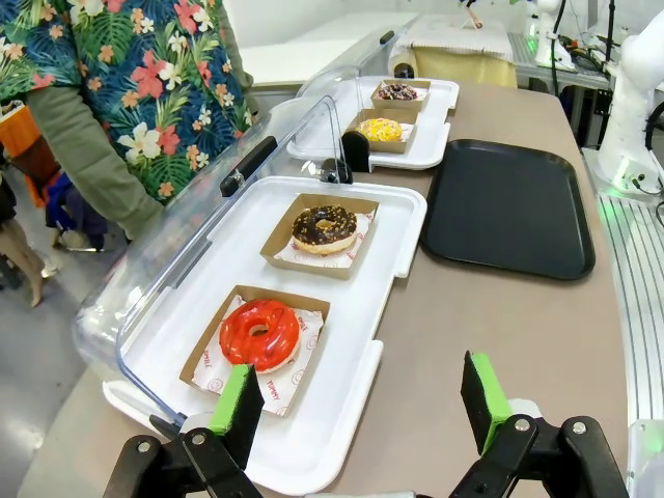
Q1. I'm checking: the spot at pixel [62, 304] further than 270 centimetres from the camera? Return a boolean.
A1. false

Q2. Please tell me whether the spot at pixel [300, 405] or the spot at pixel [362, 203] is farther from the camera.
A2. It's the spot at pixel [362, 203].

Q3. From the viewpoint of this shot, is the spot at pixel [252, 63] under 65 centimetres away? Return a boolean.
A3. false

